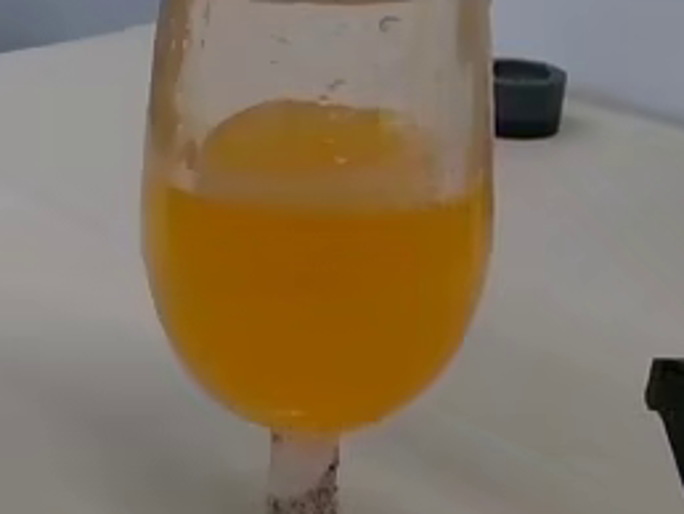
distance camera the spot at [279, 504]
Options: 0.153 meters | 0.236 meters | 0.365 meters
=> 0.236 meters
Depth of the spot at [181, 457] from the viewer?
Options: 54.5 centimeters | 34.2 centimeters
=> 34.2 centimeters
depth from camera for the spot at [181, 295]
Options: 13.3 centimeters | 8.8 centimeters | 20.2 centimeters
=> 20.2 centimeters
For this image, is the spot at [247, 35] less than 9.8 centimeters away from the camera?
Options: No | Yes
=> No
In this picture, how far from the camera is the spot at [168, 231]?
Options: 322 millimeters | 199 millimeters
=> 199 millimeters
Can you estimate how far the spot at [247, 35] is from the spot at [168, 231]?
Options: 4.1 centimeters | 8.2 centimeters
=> 4.1 centimeters
